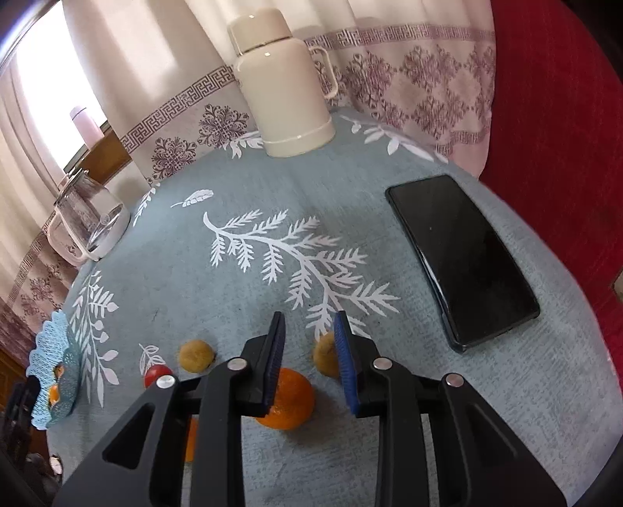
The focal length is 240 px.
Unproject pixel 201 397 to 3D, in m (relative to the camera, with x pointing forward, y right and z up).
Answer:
(0.063, -0.035, -0.046)

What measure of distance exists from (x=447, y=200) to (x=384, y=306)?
0.386 feet

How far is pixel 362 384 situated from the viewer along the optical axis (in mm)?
71

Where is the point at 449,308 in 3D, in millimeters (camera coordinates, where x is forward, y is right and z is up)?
(133, 90, -33)

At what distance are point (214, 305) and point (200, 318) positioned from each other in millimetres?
19

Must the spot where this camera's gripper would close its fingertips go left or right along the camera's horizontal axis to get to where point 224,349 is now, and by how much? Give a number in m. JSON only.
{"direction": "left", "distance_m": 0.068}

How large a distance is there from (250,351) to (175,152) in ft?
2.025

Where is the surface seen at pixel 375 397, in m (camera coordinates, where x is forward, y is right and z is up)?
(0.065, 0.021, -0.045)

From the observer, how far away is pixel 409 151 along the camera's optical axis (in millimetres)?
255

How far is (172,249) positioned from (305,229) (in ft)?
0.618

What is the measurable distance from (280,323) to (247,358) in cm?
2.6

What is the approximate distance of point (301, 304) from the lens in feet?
0.587

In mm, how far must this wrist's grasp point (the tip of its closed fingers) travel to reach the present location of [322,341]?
17

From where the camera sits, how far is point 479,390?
0.319ft

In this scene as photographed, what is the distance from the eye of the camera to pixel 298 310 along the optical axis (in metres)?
0.176

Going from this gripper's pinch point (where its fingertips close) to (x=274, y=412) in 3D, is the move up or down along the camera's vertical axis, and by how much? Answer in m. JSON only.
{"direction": "down", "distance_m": 0.046}

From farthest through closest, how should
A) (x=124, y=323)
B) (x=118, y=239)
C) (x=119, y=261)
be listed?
1. (x=118, y=239)
2. (x=119, y=261)
3. (x=124, y=323)

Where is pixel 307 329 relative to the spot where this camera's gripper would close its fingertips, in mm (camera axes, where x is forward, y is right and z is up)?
(35, -3, -14)

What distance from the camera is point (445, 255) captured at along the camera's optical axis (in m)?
0.158

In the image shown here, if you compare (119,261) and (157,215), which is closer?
(119,261)

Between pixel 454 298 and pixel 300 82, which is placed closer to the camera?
pixel 454 298

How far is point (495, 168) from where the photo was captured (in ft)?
2.329

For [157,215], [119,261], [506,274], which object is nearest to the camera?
[506,274]

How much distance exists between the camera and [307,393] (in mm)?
117

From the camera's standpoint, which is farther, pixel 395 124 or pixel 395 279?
pixel 395 124

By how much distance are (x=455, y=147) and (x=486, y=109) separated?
240mm

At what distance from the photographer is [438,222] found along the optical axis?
0.178m
